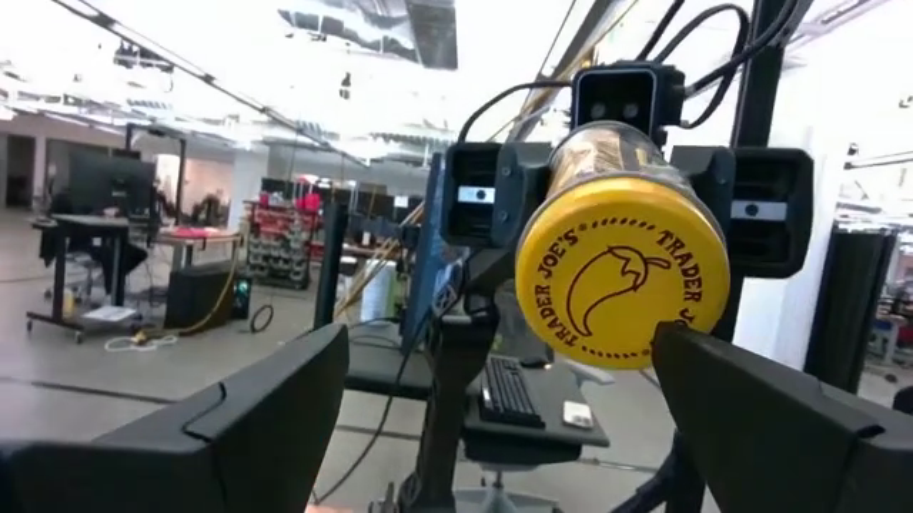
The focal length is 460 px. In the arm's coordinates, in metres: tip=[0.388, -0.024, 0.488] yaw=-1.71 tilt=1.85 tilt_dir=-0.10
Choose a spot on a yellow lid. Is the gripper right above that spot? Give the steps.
Yellow lid: pixel (619, 285)
Spot straight below the gripper: (503, 341)
Gap right in the picture ≈ 0.024 m
Gap up in the picture ≈ -0.005 m, after correcting for the viewing angle (in raw pixels, the point is above the landing spot)
Picture right, in the arm's axes = (cos(yaw), sin(yaw)) = (cos(-1.71), sin(-1.71)) = (-0.139, -0.990)
Picture up, in the arm's axes = (-sin(yaw), cos(yaw)) = (0.990, -0.139)
Move = gap right × picture right + gap up × picture up = 0.024 × (-0.139, -0.990) + (-0.005) × (0.990, -0.139) = (-0.008, -0.023) m
New position = tip + move = (0.388, -0.024) + (-0.008, -0.023) = (0.380, -0.047) m
Distance to move = √((-0.008)² + (-0.023)²) = 0.024 m
Lined up (within 0.02 m)? 0.024 ≥ 0.02, so no
